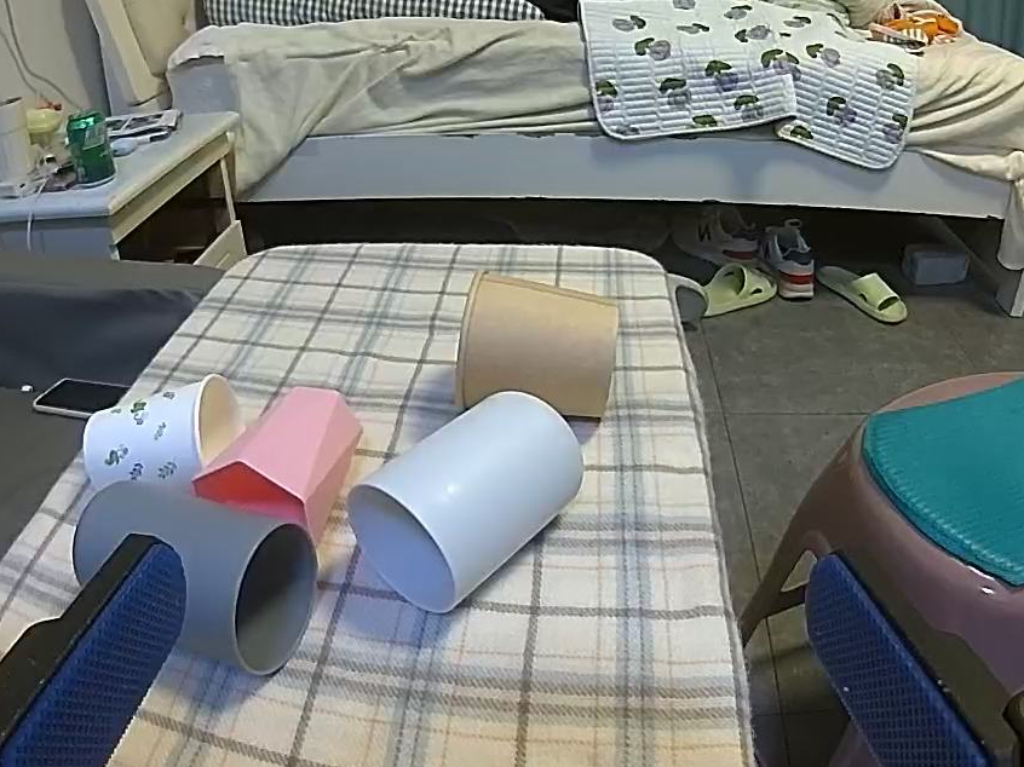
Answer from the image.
Prompt: If you pan a magnifier upward starting at the photo's bottom edge, which of the tan cup seen at <530, 338> or the white cup seen at <476, 490> does it pass over first?
Response: The white cup

Prompt: If a horizontal line sweeps up the photo from its bottom edge, which would it touch first, the white cup seen at <476, 490> or the tan cup seen at <530, 338>?
Response: The white cup

